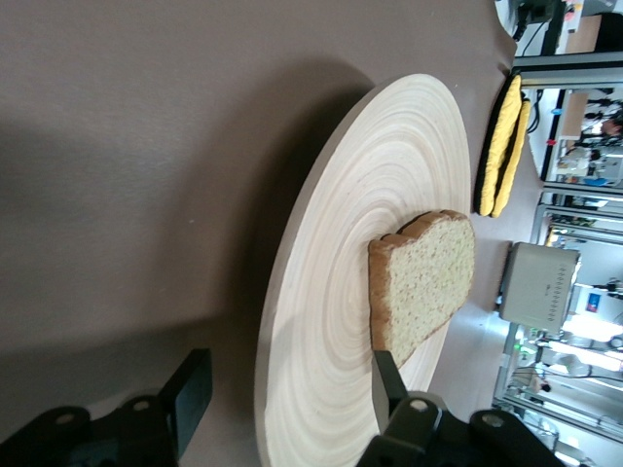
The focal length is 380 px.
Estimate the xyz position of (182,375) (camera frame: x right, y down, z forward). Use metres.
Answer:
(-0.047, 0.049, 0.133)

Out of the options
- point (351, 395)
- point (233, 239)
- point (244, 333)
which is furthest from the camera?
point (351, 395)

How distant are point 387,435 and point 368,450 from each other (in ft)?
0.034

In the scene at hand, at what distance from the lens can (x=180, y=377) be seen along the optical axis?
13.3 centimetres

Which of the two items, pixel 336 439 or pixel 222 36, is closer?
pixel 222 36

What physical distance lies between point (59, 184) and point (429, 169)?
10.61 inches

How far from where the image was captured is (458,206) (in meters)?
0.380

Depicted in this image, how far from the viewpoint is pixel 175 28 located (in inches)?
5.55

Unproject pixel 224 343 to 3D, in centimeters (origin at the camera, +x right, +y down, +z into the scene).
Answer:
(-4.6, 5.5, 19.4)

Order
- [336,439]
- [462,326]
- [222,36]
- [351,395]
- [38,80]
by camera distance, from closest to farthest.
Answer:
[38,80], [222,36], [336,439], [351,395], [462,326]

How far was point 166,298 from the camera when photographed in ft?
0.525

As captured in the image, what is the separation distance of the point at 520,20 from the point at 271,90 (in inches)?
25.08

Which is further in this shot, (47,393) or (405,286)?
(405,286)

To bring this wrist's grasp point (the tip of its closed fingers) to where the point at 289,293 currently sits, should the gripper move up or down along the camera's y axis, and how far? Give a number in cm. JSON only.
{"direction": "up", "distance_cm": 3.8}

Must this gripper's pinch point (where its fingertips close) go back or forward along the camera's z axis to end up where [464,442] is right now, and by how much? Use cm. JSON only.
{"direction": "back", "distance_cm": 6.2}

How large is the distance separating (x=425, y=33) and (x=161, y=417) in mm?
356

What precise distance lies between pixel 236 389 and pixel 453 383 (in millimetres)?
690

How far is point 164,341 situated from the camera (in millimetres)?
163

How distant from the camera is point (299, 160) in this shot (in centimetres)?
21.8

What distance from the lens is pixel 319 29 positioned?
21.1cm

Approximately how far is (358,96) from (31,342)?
0.228 meters

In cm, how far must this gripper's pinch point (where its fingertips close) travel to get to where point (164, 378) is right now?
5.6

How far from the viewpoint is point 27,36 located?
4.16 inches

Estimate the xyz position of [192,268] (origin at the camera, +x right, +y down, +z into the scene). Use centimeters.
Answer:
(-5.5, 1.4, 16.8)

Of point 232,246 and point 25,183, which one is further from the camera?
point 232,246

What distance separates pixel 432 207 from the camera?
350mm

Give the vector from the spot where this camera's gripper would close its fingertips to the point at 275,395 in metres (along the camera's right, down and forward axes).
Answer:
(-0.008, 0.012, 0.013)
